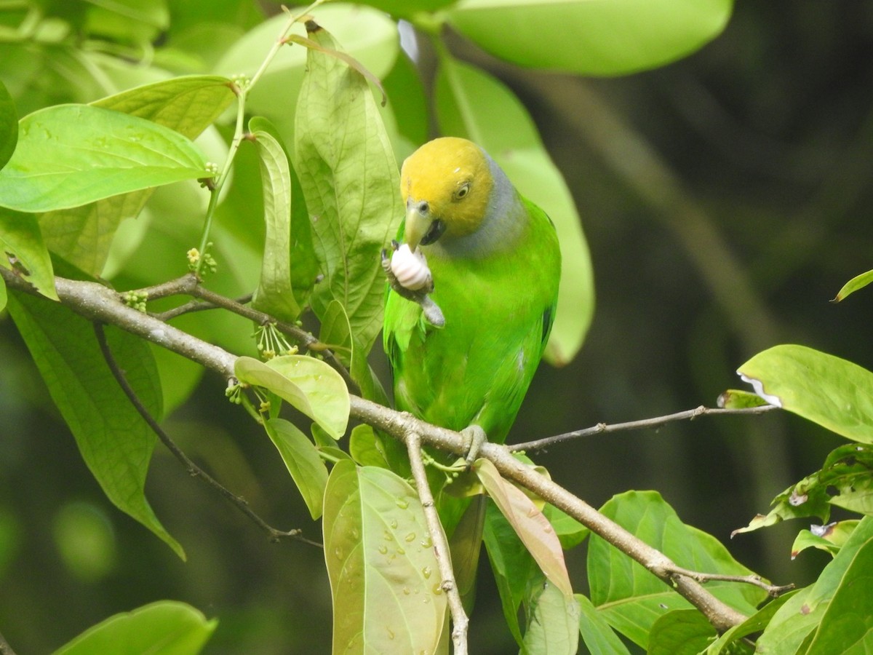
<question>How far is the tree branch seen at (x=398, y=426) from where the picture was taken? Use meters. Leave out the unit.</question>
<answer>0.579</answer>
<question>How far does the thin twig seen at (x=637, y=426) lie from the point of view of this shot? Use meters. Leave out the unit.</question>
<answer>0.591</answer>
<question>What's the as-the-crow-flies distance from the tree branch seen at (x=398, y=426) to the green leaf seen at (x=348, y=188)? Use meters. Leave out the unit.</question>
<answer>0.111</answer>
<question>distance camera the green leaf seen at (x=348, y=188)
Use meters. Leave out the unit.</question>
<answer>0.617</answer>
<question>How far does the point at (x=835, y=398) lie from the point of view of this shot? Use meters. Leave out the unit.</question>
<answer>0.530</answer>
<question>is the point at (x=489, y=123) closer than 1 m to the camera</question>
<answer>yep</answer>
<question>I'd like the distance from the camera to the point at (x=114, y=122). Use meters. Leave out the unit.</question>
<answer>0.561</answer>
